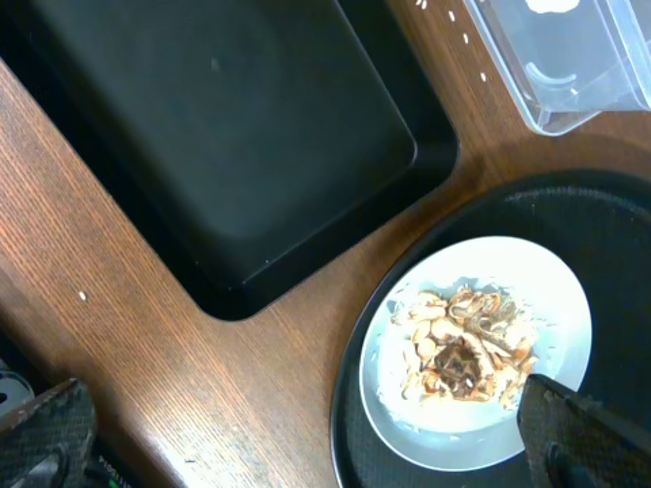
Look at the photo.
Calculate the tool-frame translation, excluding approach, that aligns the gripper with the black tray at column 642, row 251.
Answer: 271 mm right, then 89 mm down
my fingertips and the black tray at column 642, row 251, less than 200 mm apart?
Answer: nope
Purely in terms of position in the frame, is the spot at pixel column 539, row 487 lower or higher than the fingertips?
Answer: lower
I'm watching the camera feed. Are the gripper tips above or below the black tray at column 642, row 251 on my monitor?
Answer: below
